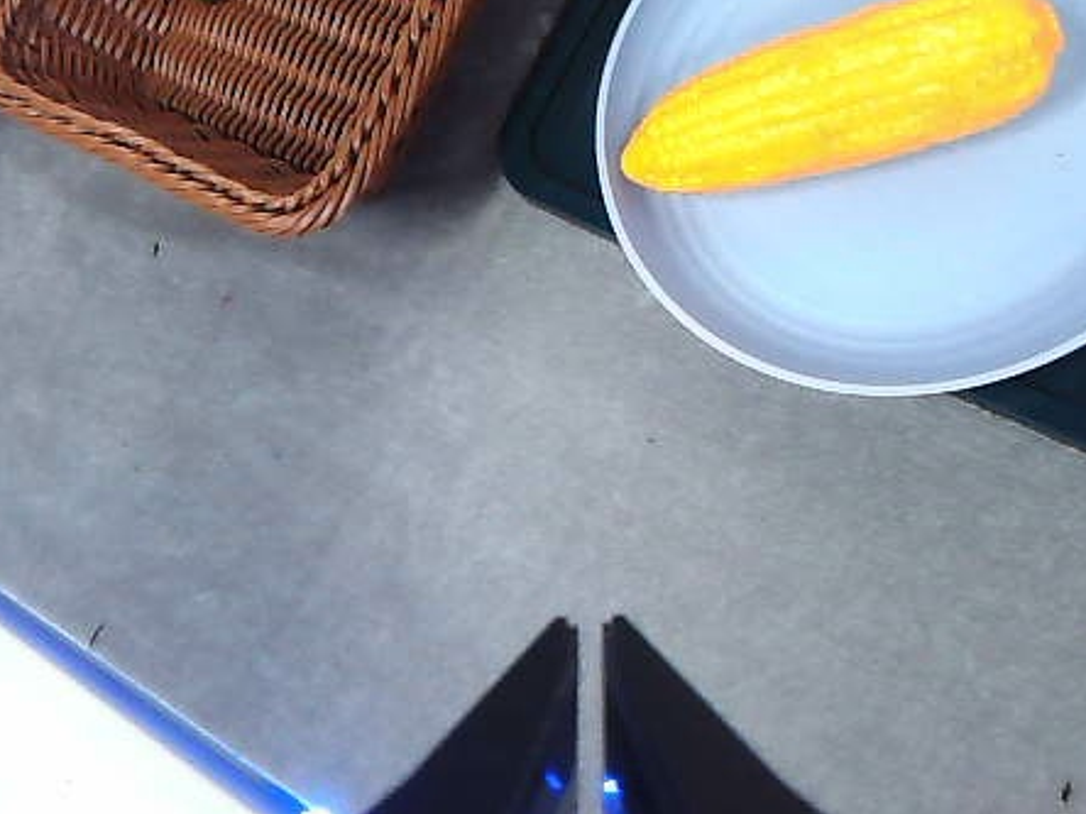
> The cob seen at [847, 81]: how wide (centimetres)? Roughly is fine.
4 centimetres.
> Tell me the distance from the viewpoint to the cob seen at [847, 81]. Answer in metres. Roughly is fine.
0.34 metres.
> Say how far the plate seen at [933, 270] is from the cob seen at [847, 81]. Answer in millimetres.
67 millimetres.
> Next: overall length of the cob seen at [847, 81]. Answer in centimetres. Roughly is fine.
14 centimetres.
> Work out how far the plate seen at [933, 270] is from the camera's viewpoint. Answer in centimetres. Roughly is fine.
36 centimetres.
